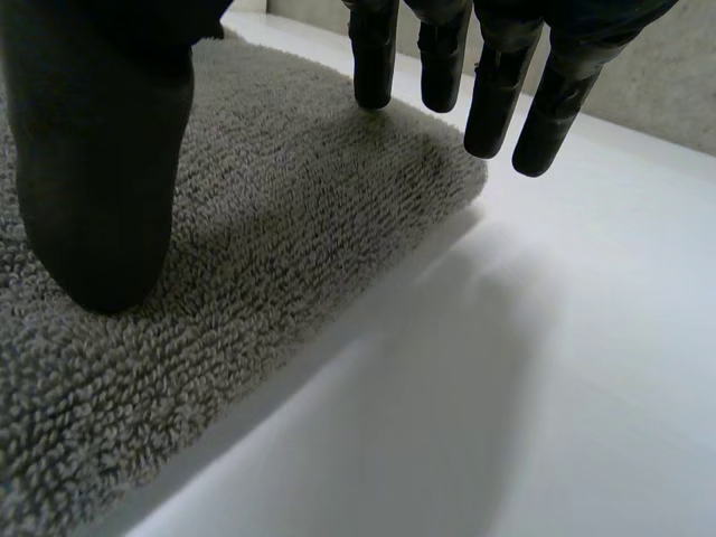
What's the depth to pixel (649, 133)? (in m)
0.561 metres

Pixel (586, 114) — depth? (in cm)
59.8 centimetres

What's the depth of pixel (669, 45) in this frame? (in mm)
521 millimetres

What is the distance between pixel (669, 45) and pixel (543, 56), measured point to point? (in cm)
14.7 centimetres

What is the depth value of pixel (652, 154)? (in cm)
50.4 centimetres

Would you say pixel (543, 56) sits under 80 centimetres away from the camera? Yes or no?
Yes

